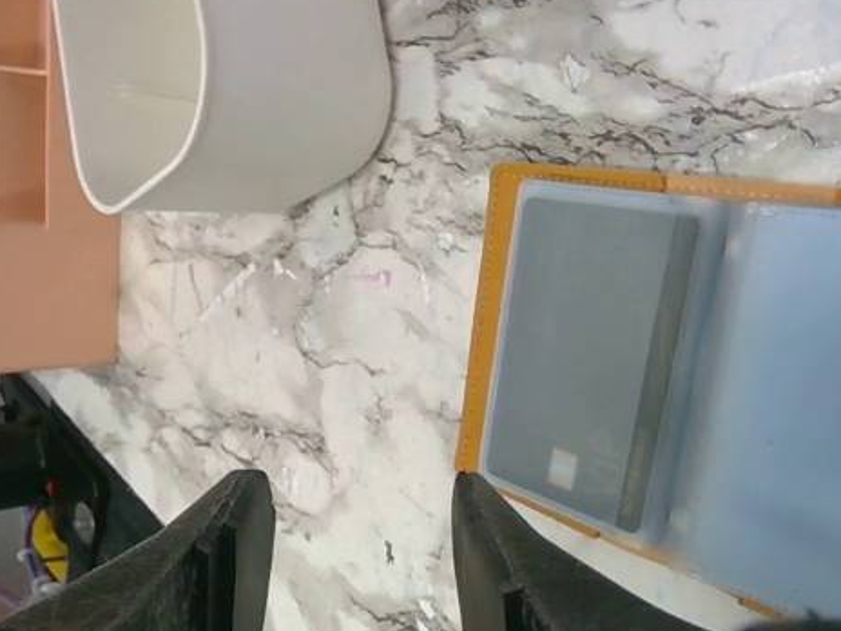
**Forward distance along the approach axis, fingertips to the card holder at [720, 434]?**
~3.5 centimetres

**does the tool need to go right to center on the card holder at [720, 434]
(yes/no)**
Yes

